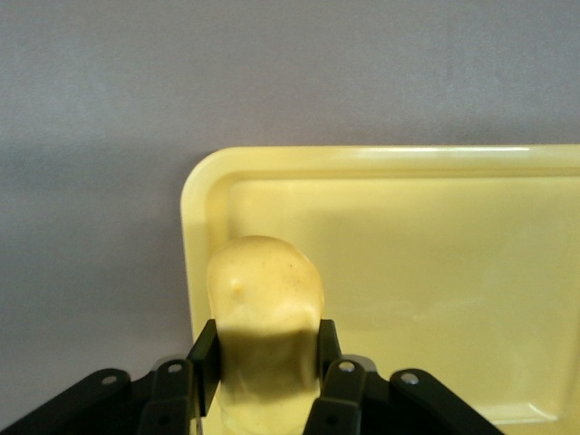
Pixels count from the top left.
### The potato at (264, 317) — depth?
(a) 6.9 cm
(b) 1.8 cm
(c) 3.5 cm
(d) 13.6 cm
(d)

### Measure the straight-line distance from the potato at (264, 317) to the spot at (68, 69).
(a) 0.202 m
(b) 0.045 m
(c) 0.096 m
(a)

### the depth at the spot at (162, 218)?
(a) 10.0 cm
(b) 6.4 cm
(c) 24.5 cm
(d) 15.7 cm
(c)

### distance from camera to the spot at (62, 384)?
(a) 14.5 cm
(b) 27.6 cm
(b)

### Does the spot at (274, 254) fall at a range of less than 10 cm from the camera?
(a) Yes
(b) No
(b)

